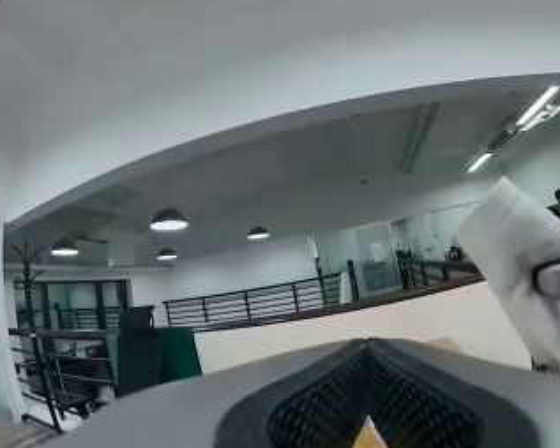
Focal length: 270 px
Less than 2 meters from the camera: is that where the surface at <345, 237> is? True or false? False
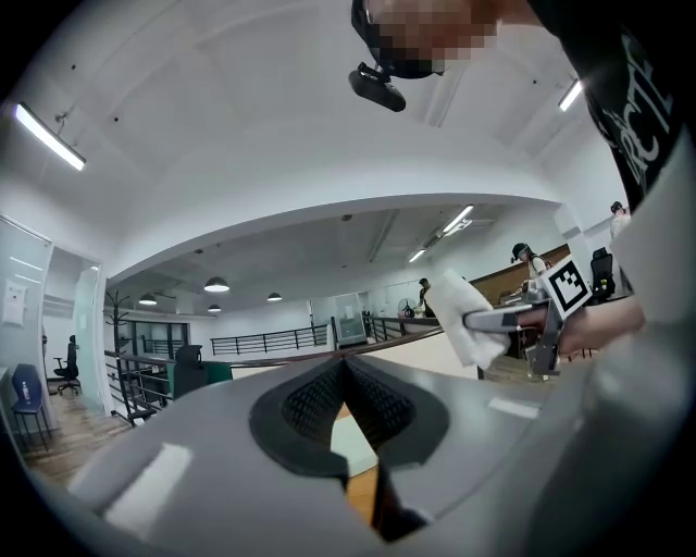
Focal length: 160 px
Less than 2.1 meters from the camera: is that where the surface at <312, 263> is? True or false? False
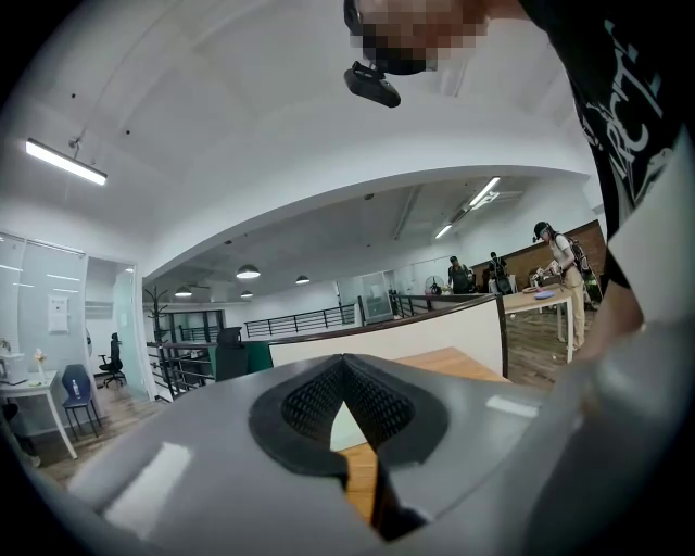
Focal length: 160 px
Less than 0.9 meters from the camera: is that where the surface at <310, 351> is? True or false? False
